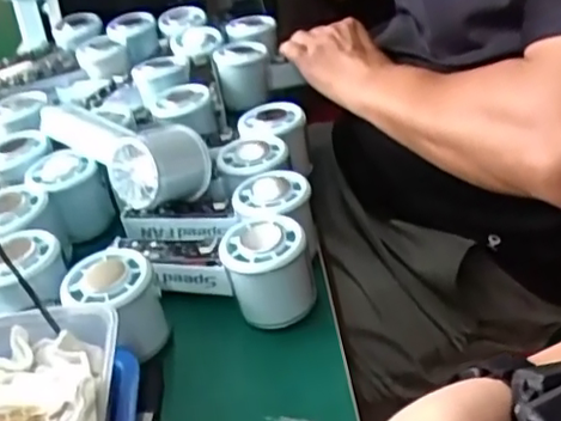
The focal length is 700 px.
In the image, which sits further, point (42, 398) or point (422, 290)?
point (422, 290)

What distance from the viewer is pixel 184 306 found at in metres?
0.500

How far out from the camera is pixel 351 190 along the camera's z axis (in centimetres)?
74.9

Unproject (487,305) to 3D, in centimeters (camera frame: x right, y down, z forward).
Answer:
(20.9, 9.6, 70.2)

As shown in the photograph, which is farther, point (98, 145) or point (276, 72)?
point (276, 72)

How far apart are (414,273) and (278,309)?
0.915 ft

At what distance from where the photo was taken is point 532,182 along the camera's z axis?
0.475 meters

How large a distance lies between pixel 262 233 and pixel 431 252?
0.290m

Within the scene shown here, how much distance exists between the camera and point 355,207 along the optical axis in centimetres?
76.3

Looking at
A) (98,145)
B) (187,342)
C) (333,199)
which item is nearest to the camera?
(187,342)

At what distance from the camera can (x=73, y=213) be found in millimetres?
559

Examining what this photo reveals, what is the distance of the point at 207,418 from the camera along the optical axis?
41.8 cm

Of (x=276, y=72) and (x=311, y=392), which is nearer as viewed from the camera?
(x=311, y=392)

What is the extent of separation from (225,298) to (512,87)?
252 millimetres

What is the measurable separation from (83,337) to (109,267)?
54mm

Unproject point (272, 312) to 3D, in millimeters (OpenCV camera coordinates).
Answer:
(-6, 69, 469)

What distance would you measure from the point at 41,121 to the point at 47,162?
1.82 inches

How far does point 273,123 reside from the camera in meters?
0.595

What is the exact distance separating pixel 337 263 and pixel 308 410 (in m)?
0.382

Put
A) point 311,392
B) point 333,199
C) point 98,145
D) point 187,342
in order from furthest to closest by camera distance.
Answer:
1. point 333,199
2. point 98,145
3. point 187,342
4. point 311,392

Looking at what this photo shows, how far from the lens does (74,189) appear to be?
561mm

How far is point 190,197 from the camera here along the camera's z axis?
0.548 metres

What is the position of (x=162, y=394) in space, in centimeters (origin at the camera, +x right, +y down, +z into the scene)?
(-7.4, 11.5, 43.9)
